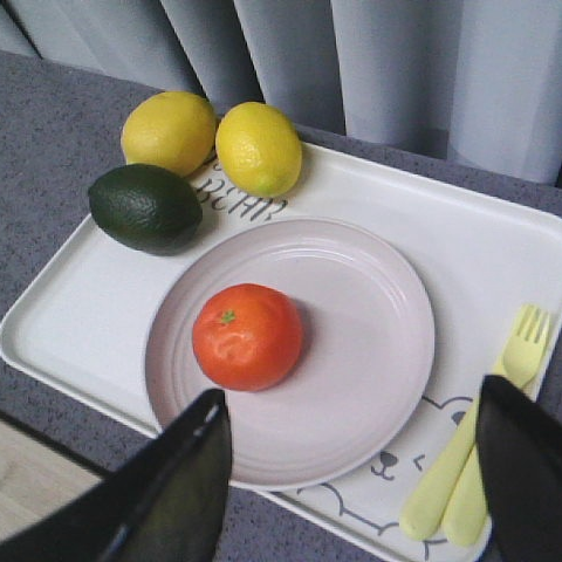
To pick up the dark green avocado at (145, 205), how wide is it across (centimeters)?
8.1 cm
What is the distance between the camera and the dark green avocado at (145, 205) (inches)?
16.3 in
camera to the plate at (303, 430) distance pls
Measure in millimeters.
377 mm
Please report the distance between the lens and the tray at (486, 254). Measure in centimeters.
42.8 cm
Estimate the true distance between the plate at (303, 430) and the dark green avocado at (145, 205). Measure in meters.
0.194 m
